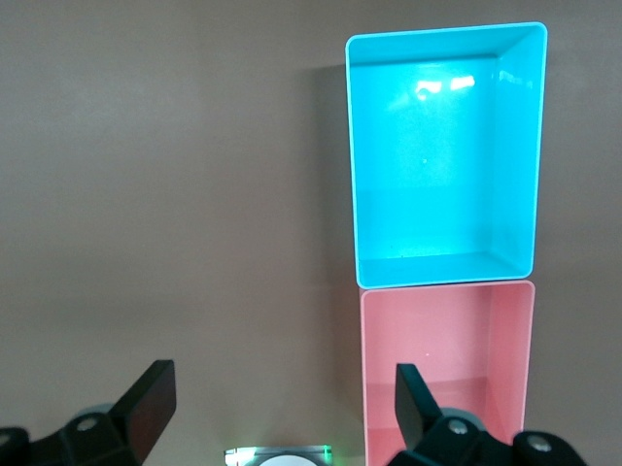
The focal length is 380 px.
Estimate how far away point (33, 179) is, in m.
0.58
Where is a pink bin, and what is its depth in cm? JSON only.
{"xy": [465, 334], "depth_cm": 64.2}
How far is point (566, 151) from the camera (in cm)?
57.5
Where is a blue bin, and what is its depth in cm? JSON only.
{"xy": [445, 101], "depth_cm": 55.9}
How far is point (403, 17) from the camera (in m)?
0.53
